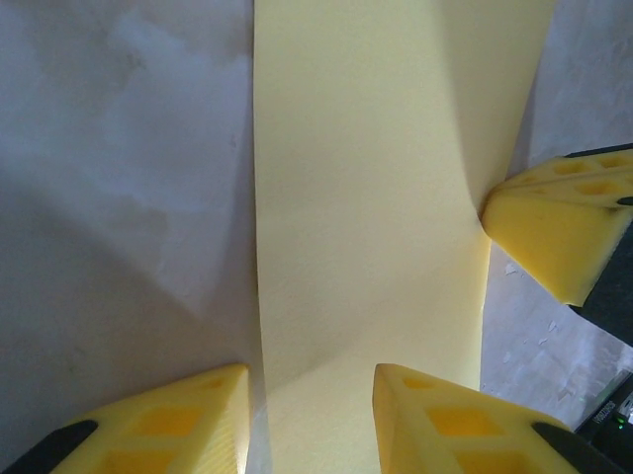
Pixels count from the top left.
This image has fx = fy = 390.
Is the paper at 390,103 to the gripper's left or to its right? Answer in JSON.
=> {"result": "right"}
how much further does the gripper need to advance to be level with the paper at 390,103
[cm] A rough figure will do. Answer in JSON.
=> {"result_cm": 3}
